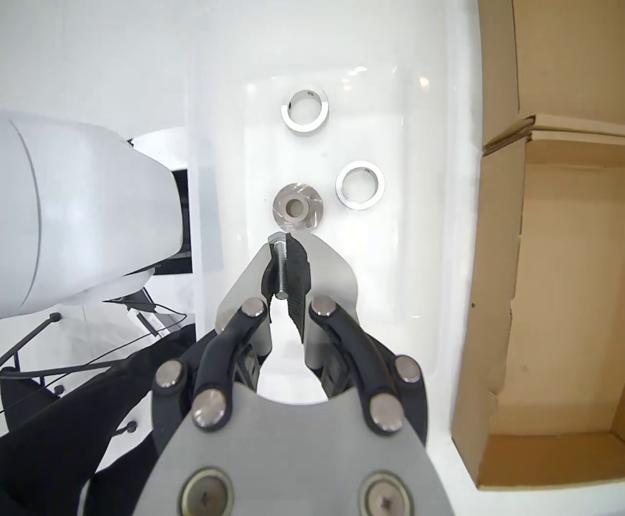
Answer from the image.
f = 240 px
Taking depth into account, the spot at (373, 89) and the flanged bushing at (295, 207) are 14.7 cm apart.
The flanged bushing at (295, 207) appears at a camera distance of 24.7 cm.
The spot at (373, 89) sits 23.3 cm from the camera.
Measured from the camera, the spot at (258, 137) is 25.8 cm away.
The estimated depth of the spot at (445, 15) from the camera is 21.3 cm.
